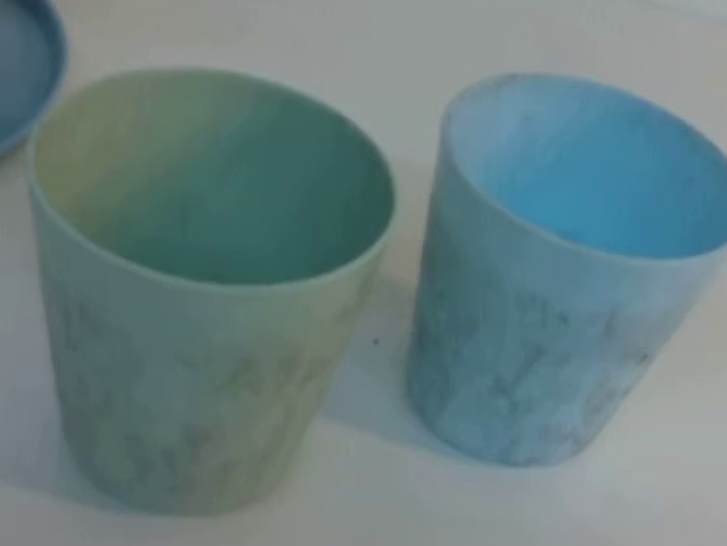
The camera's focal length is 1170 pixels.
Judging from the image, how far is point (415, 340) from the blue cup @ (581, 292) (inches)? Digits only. 2.5
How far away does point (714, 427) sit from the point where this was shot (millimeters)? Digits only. 352
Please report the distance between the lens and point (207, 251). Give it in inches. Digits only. 11.9
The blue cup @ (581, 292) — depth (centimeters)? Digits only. 26.4
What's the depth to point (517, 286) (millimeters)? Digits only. 268
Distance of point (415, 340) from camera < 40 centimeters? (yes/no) Yes
